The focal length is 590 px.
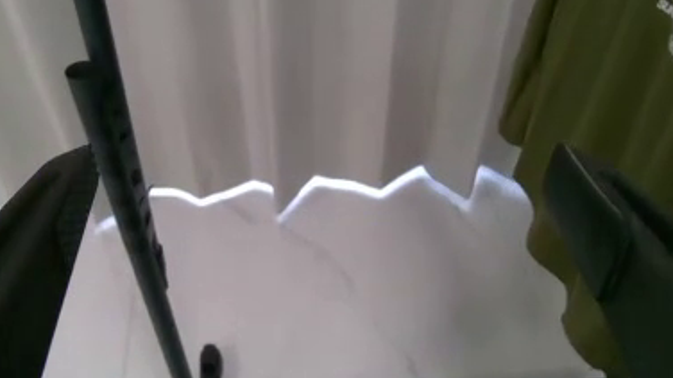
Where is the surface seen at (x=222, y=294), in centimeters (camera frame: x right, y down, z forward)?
(-23.3, 21.8, 116.9)

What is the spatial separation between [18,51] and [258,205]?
0.611 metres

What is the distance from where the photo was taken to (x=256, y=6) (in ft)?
3.439

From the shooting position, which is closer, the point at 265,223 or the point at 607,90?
the point at 607,90

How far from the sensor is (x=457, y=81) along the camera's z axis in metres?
1.230

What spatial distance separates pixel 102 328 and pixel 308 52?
680mm

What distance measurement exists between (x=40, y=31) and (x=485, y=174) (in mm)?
1025

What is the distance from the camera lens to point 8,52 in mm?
1038

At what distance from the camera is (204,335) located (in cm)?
109.3

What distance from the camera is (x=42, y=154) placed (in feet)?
3.929

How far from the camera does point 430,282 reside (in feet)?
3.989

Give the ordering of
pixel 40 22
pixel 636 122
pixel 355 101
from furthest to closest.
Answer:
pixel 355 101 → pixel 40 22 → pixel 636 122

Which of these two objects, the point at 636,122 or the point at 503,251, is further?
the point at 503,251

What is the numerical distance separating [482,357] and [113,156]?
0.841m

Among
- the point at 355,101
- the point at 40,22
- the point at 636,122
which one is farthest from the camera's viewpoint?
the point at 355,101

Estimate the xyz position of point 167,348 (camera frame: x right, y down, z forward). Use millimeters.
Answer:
(-176, 166, 586)

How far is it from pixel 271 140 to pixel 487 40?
1.578 ft

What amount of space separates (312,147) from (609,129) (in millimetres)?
820

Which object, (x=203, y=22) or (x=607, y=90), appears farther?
(x=203, y=22)

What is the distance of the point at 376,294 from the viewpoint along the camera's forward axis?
119.2cm

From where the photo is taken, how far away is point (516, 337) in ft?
3.647

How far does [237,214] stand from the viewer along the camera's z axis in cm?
133.6

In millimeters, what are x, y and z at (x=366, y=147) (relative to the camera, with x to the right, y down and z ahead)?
(66, -94, 1337)
